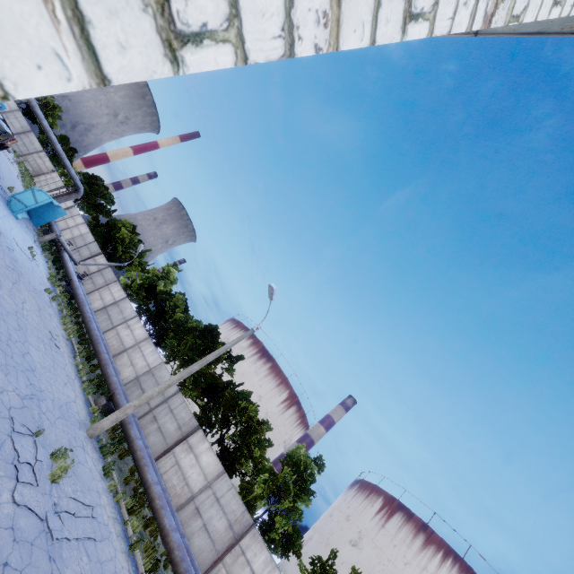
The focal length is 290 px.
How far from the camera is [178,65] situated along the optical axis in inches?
38.6

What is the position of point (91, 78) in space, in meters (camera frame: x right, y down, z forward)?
(-0.59, -0.63, 0.86)

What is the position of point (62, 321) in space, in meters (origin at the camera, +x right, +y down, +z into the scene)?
(-13.92, 2.14, 17.78)

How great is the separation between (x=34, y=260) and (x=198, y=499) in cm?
1884

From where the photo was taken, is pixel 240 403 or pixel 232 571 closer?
pixel 232 571

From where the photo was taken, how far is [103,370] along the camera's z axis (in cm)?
1670

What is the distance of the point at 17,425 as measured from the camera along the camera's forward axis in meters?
8.05

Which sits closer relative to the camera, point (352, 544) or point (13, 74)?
point (13, 74)

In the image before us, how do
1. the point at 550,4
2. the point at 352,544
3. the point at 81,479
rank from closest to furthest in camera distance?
the point at 550,4
the point at 81,479
the point at 352,544

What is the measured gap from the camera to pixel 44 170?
48.4 meters

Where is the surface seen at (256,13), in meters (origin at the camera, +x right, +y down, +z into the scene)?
(-0.11, -1.00, 1.05)

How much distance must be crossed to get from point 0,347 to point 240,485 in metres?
12.9

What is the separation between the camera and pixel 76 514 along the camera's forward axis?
8344 mm

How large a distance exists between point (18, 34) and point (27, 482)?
10.3 metres

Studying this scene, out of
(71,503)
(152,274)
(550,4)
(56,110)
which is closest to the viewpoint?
(550,4)

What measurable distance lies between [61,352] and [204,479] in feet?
32.7

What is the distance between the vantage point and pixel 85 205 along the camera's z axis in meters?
46.7

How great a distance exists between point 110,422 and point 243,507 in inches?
299

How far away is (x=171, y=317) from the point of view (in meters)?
29.5

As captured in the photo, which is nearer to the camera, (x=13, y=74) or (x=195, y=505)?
(x=13, y=74)

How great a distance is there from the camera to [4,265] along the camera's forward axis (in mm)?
14062

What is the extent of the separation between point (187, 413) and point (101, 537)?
8.54m

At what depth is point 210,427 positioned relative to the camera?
21469mm
